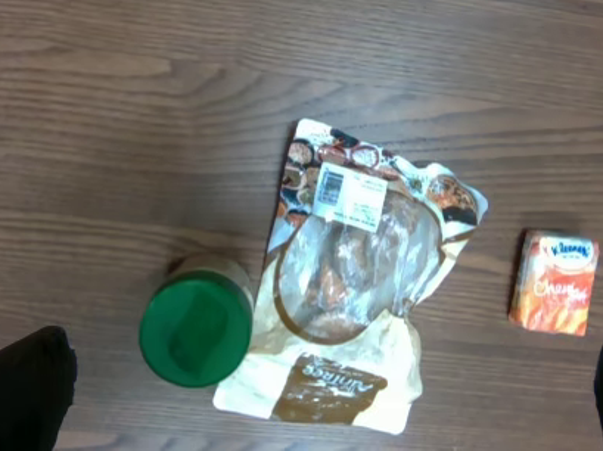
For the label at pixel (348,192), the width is 4.9 cm.
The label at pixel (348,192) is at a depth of 34.0 cm.
